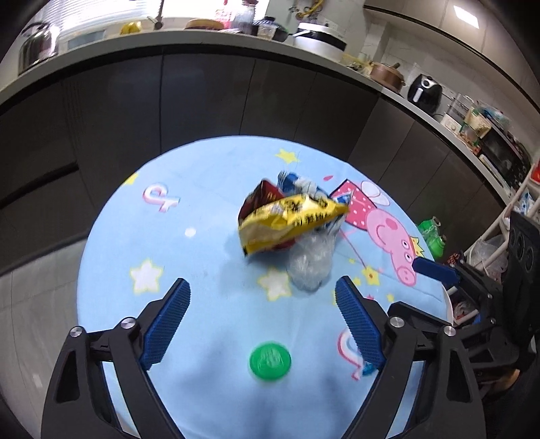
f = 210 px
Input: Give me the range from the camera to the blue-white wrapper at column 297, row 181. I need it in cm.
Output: Somewhere near 23.1cm.
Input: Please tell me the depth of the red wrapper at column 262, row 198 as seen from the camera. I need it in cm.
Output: The depth is 22.5cm.
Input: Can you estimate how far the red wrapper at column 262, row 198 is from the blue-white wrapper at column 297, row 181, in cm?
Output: About 4.6cm apart.
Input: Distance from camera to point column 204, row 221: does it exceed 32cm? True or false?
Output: False
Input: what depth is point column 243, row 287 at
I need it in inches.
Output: It's 8.0in away.
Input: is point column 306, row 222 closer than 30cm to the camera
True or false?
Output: True
